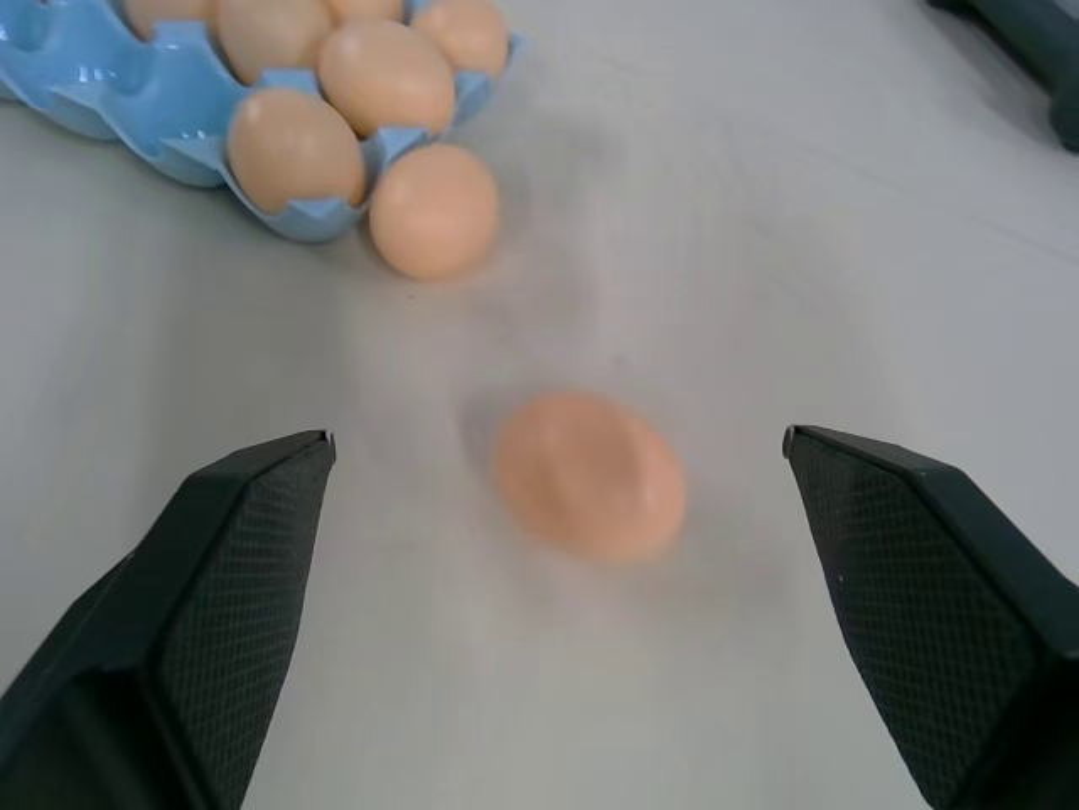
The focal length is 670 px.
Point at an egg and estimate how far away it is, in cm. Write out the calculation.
Location: (294, 151)
Edge pixels: (228, 156), (355, 141)
Span in the image = √((355 - 228)² + (156 - 141)²) = 128 px
Physical span ≈ 3.9 cm
Distance = focal length · physical span / span in the image = 670 · 3.9 / 128 = 20.4 cm
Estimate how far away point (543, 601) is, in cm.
16.2
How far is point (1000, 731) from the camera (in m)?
0.06
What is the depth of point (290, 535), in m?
0.08
